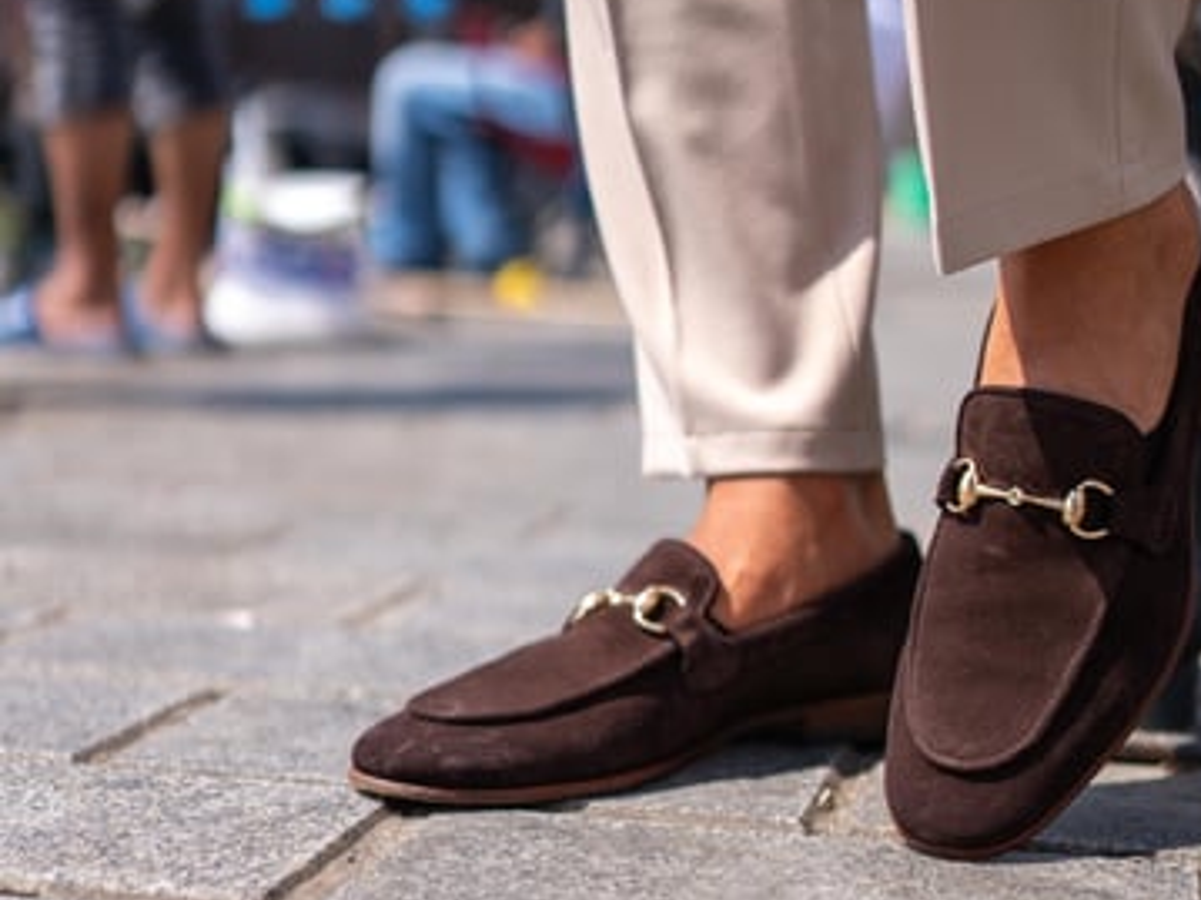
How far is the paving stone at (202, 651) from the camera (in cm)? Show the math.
Opposite edges: (0, 644), (388, 659)
Actual size ≈ 29.0 cm
Size in pixels = √((388 − 0)² + (659 − 644)²) = 388 px
Focal length ≈ 2250 px
Depth = focal length × actual size / size in pixels = 2250 × 29.0 / 388 = 168.2 cm
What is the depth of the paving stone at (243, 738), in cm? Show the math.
Opposite edges: (119, 752), (348, 768)
Actual size ≈ 14.4 cm
Size in pixels = √((348 − 119)² + (768 − 752)²) = 230 px
Depth = focal length × actual size / size in pixels = 2250 × 14.4 / 230 = 140.9 cm
